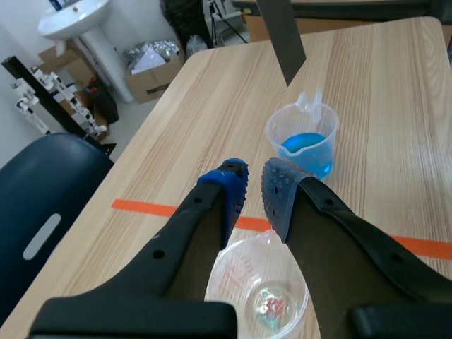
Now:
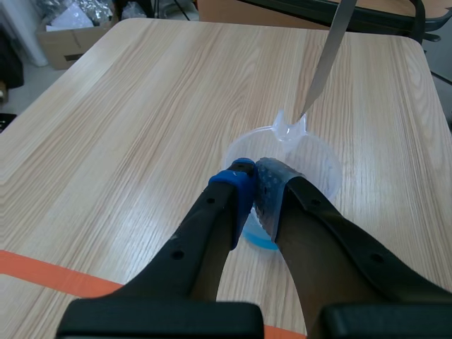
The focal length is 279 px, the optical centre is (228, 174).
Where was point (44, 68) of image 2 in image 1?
[132, 103]
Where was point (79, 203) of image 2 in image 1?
[183, 174]
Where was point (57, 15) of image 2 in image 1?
[138, 60]
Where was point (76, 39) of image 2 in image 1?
[153, 76]
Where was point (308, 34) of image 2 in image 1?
[336, 33]
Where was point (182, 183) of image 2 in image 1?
[245, 153]
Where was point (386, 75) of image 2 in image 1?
[402, 53]
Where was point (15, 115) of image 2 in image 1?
[116, 144]
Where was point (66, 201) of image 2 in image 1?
[175, 173]
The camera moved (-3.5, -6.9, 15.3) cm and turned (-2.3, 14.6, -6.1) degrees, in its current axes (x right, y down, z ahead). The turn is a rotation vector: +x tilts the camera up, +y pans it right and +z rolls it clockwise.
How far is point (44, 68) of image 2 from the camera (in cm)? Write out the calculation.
In image 1: (132, 103)
Lens distortion: small
Without the rotation = (132, 103) rotated by (2.3, -14.6, 6.1) degrees = (51, 65)
Disparity in x = 51 - 44 = 7 px, too small to triangulate
Depth ≈ 200.8 cm
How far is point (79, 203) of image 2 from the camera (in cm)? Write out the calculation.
In image 1: (183, 174)
Lens distortion: small
Without the rotation = (183, 174) rotated by (2.3, -14.6, 6.1) degrees = (106, 153)
Disparity in y = 153 - 203 = -50 px
Pixels from centre = 153 - 174 = -21 px
Depth = (focal length · move down - pixels from centre · move ahead) / disparity = (279 · (-6.9) - (-21) · 15.3) / (-50) = (-1925.1 - (-321.3)) / (-50) = -1603.8 / (-50) = 32.1 cm
